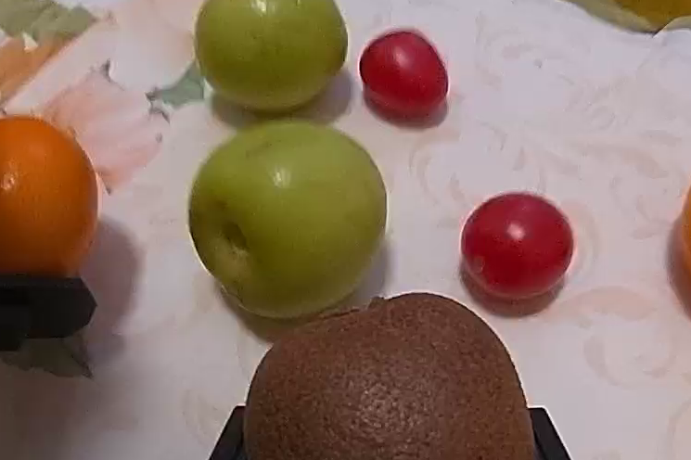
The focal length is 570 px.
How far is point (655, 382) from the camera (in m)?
0.153
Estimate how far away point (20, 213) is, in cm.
12.1
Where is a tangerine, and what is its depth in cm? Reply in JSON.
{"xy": [11, 196], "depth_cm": 12.0}
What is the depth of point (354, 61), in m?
0.222
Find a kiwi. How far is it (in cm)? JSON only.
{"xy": [387, 417], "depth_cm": 8.9}
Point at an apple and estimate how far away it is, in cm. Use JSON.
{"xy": [289, 200], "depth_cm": 13.5}
